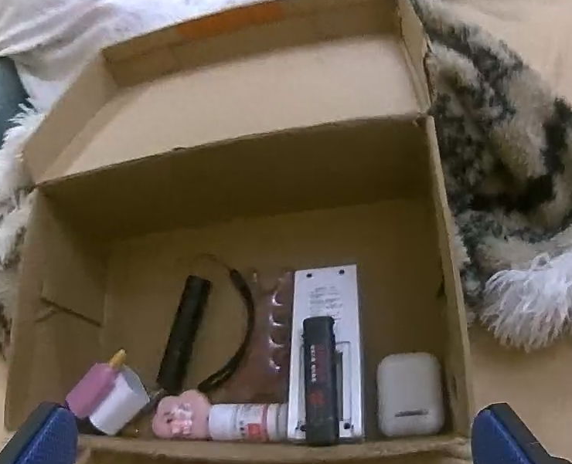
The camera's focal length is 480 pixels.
Assess if the spot at column 279, row 458 is at a larger distance from the camera than the spot at column 497, row 14. Write 1 for yes and 0 for no.

0

Farther one, the spot at column 154, row 437 or the spot at column 123, row 292?

As for the spot at column 154, row 437 and the spot at column 123, row 292, the farther away is the spot at column 123, row 292.

Compute the depth of the spot at column 554, row 56 in camera coordinates.

Measured from the camera, the spot at column 554, row 56 is 23.9 inches away.

Camera-to-spot at column 154, row 417 range?

Measured from the camera, the spot at column 154, row 417 is 12.4 inches away.

How far from the camera would you say the spot at column 218, row 359 is?

Measured from the camera, the spot at column 218, row 359 is 13.2 inches away.

In the actual world, the spot at column 279, row 458 is how far from the spot at column 218, row 359?

The spot at column 218, row 359 lies at a distance from the spot at column 279, row 458 of about 5.3 inches.

